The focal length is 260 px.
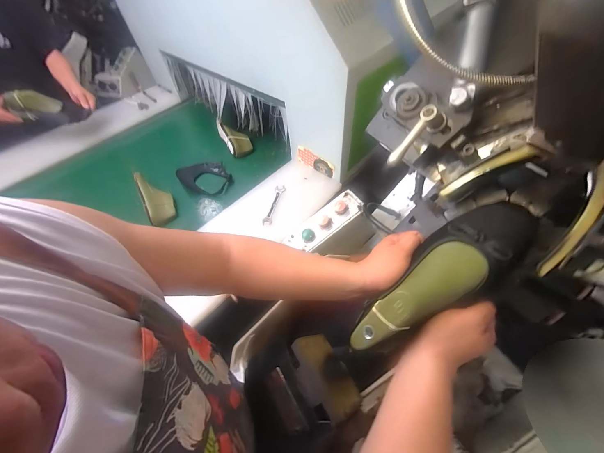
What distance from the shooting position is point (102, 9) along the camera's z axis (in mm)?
1360

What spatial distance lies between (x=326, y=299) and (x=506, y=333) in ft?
1.69

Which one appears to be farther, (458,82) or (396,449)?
(458,82)

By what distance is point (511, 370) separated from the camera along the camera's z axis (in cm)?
58.9

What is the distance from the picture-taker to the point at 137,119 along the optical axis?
1339mm

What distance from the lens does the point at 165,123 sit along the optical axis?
4.442 feet

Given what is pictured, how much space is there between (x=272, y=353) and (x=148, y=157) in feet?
4.25

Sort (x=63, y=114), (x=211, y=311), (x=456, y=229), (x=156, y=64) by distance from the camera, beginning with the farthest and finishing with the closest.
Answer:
(x=156, y=64), (x=63, y=114), (x=211, y=311), (x=456, y=229)

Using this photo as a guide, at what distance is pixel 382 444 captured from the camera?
9.91 inches

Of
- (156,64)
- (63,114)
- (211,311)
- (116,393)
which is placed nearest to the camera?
(116,393)

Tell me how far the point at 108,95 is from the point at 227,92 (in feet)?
3.04

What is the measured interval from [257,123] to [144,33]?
704 millimetres

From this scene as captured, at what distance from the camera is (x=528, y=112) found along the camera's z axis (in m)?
0.30

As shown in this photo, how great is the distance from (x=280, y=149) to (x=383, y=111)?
740 millimetres

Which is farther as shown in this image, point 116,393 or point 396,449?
point 396,449

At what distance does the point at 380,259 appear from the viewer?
0.36 meters

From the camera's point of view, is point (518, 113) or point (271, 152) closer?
point (518, 113)

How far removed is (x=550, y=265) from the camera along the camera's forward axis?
0.865 feet

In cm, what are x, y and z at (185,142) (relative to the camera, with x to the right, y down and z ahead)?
(-62.1, -44.8, 136.8)

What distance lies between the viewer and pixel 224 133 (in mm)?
1141

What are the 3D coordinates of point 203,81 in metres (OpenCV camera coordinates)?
(-0.423, -0.624, 1.102)

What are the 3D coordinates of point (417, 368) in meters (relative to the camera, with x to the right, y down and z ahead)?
(0.127, 0.156, 0.282)

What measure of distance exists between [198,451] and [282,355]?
178mm
